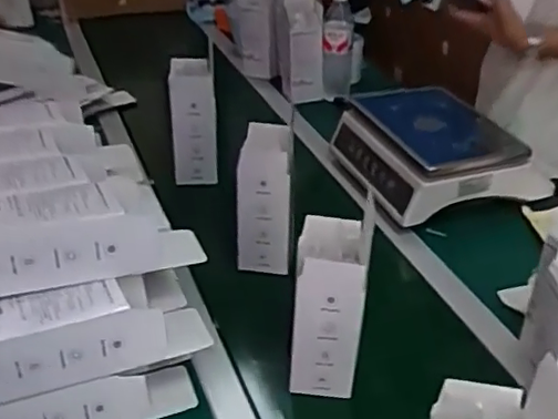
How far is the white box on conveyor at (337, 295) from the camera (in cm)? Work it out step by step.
Edge pixels: (368, 192), (344, 399)
Physical size ≈ 23.2 cm
Apparent size = √((368 - 344)² + (399 - 192)²) = 208 px
Focal length ≈ 650 px
Depth = focal length · physical size / apparent size = 650 · 23.2 / 208 = 72.5 cm
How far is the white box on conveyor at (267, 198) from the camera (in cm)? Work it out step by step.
Edge pixels: (264, 123), (262, 273)
Physical size ≈ 20.8 cm
Apparent size = √((264 - 262)² + (273 - 123)²) = 150 px
Depth = focal length · physical size / apparent size = 650 · 20.8 / 150 = 90.1 cm
